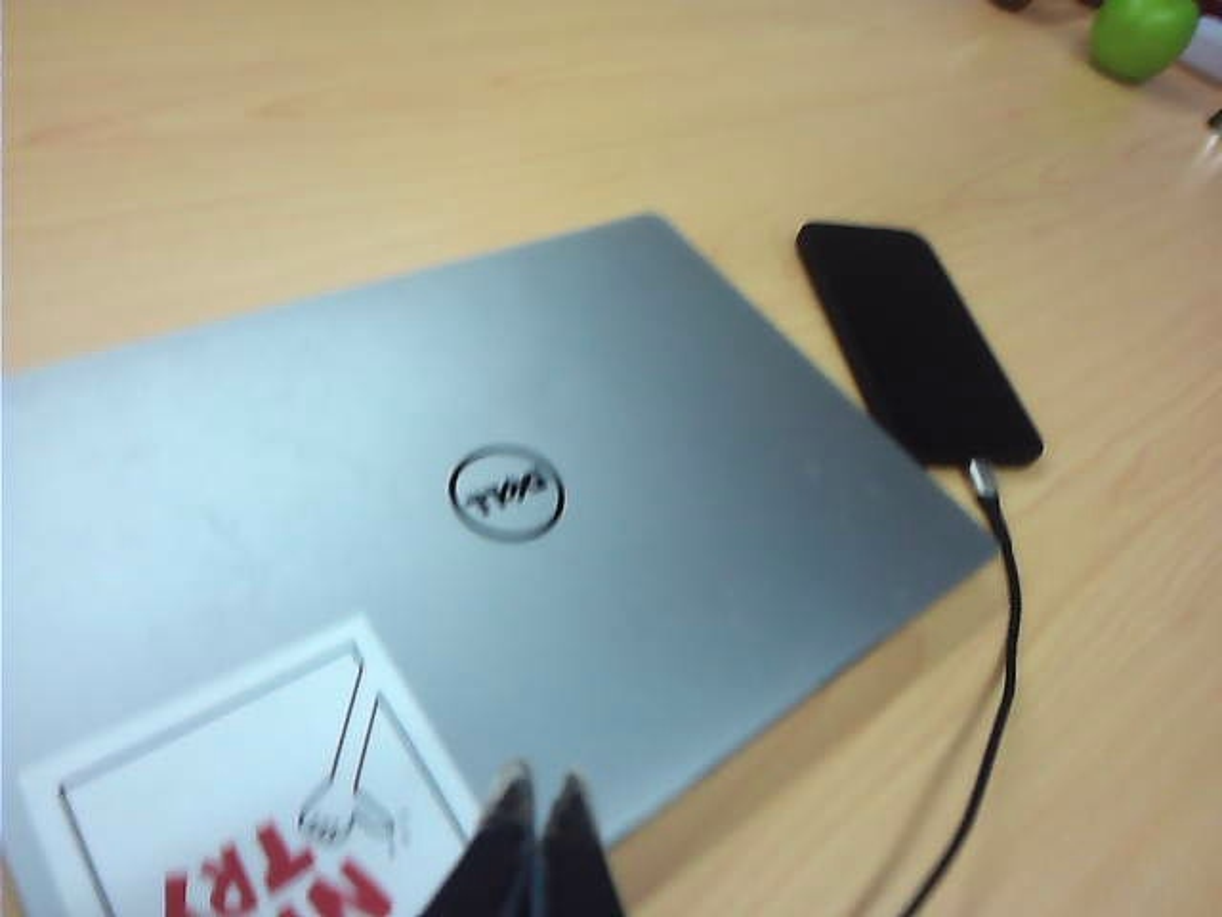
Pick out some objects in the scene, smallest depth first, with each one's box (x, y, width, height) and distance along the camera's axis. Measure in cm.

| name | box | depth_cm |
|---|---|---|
| silver laptop | [2, 216, 989, 688] | 30.3 |
| black smartphone | [796, 222, 247, 244] | 42.7 |

